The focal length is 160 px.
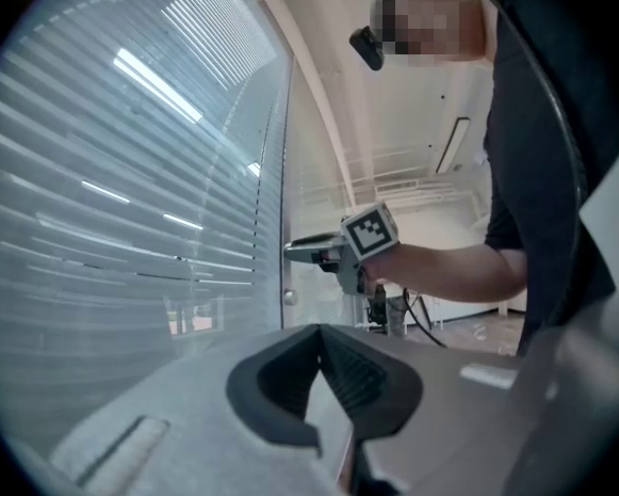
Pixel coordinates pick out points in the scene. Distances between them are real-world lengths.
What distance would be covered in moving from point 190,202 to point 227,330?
0.574 ft

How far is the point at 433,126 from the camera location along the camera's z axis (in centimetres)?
165.4

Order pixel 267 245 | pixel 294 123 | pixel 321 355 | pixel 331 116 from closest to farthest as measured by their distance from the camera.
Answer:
pixel 321 355, pixel 267 245, pixel 294 123, pixel 331 116

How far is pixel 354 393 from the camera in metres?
0.066

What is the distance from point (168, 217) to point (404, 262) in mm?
322

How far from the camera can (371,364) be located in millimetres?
58

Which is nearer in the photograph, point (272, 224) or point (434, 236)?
point (272, 224)

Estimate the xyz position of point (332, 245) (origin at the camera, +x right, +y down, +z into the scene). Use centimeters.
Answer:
(3.9, -0.3, 26.2)

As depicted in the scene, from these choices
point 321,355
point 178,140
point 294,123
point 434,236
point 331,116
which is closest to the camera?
point 321,355

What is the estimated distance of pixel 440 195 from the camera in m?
2.388

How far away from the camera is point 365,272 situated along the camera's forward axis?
26.2cm

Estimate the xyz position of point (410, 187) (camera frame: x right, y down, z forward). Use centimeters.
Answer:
(187.5, -112.5, 258.6)

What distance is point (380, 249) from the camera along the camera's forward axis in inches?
8.74

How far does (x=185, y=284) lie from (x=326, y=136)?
1292 mm

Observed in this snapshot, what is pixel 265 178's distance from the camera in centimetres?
31.6

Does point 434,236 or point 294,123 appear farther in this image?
point 434,236

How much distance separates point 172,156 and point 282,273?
25.2 centimetres

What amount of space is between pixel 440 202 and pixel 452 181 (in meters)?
0.461

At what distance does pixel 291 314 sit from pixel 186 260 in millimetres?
210

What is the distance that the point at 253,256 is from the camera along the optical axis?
0.261 m

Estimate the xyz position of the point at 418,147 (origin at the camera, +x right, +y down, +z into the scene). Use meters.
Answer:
(1.784, -1.646, 2.081)

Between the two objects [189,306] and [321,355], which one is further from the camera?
[189,306]

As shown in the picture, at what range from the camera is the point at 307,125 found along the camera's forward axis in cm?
63.5
